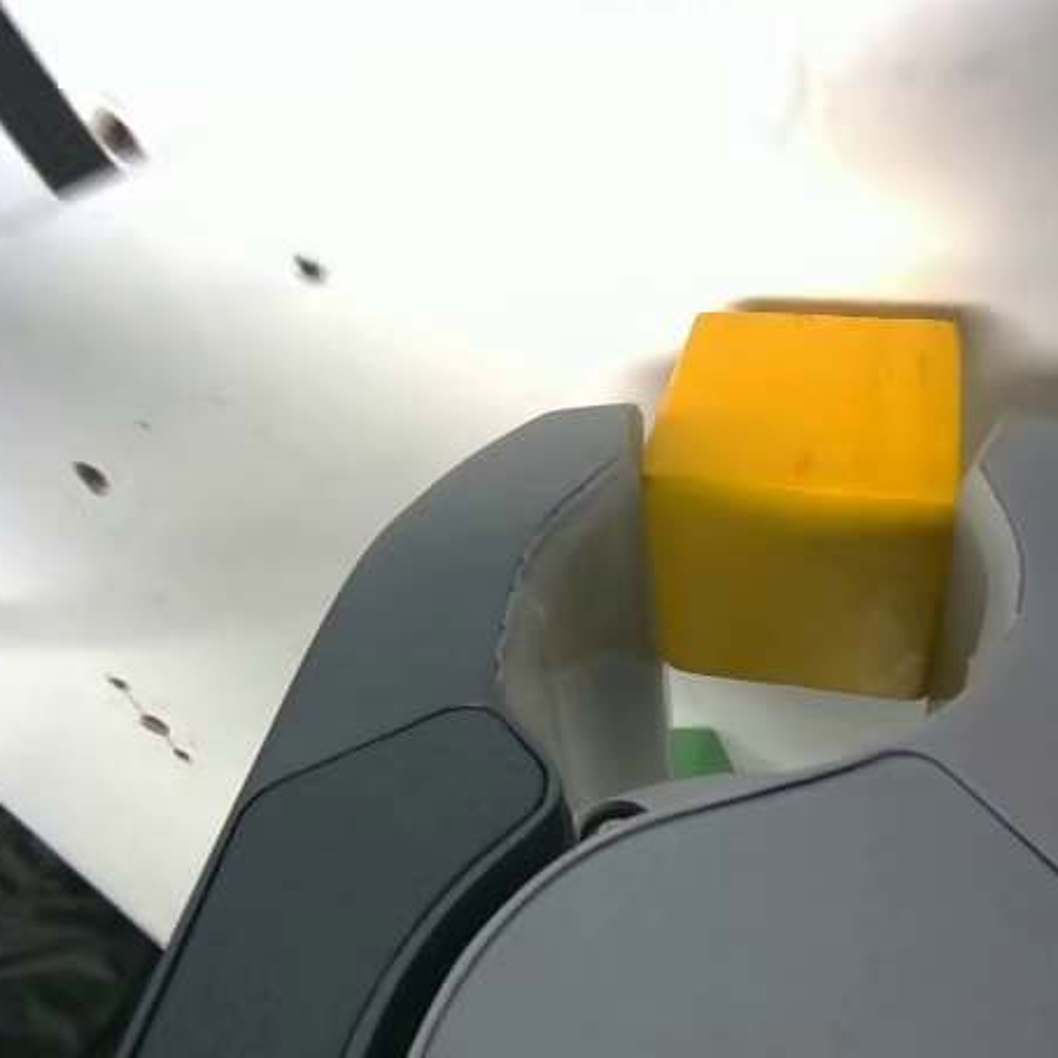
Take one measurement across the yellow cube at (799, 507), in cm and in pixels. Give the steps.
Actual size ≈ 5.4 cm
Endpoints: (789, 682), (811, 314)
Size in pixels = √((811 - 789)² + (682 - 314)²) = 369 px
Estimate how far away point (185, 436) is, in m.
0.22
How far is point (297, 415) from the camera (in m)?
0.20
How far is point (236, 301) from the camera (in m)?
0.19
